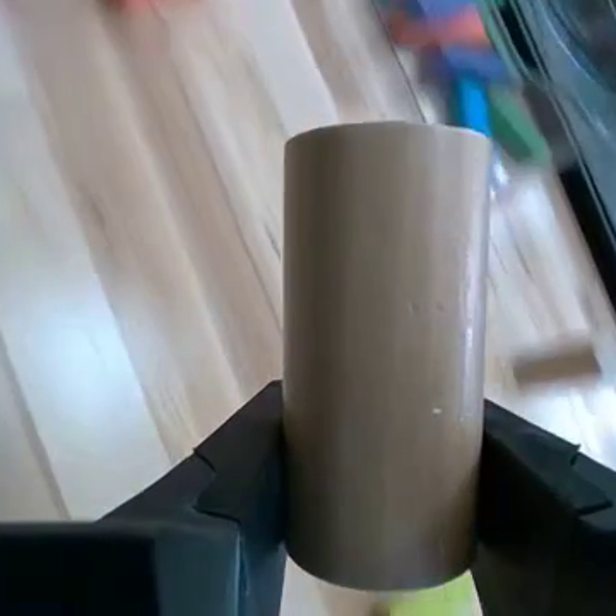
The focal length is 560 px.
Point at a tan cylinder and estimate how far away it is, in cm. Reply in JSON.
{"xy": [385, 180], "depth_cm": 7.4}
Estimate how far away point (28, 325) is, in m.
0.22
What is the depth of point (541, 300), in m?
0.43
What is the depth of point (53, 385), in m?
0.22
